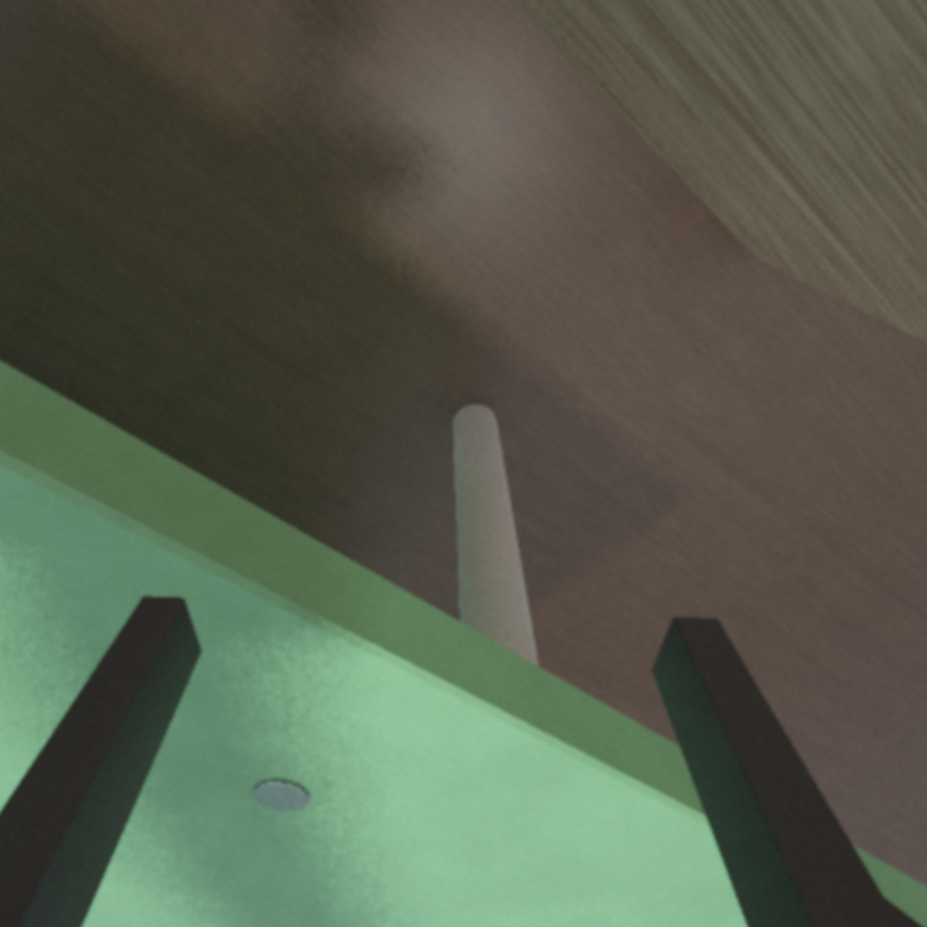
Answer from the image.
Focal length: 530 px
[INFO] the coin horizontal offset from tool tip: left by 5.3 cm
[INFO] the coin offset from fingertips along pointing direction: 2.9 cm
